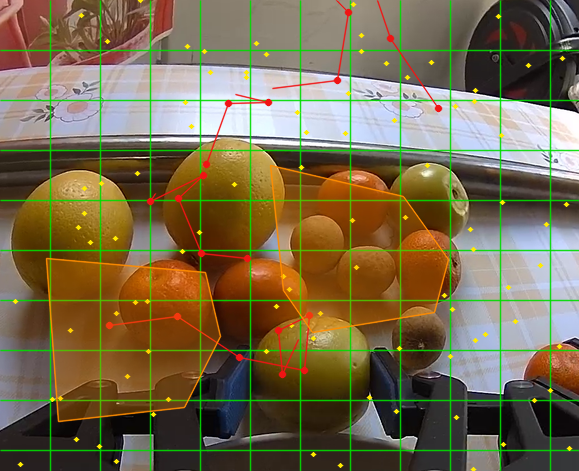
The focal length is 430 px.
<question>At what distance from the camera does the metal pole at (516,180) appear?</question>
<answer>About 27.4 centimeters.</answer>
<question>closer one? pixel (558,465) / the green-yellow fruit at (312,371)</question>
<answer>Pixel (558,465).</answer>
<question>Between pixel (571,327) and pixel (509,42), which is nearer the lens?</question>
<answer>Pixel (571,327).</answer>
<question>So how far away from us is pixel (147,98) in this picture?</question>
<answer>About 30.3 centimeters.</answer>
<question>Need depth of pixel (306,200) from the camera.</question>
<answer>About 25.0 centimeters.</answer>
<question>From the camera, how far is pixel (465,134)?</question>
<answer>About 34.7 centimeters.</answer>
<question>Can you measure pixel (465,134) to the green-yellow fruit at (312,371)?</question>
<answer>About 29.8 centimeters.</answer>
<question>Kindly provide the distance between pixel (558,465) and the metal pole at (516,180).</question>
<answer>About 26.2 centimeters.</answer>
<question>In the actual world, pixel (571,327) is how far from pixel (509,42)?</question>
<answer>About 112.3 centimeters.</answer>
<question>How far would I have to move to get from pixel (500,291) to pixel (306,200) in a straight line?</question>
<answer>About 12.9 centimeters.</answer>
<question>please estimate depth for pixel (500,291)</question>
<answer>About 23.1 centimeters.</answer>
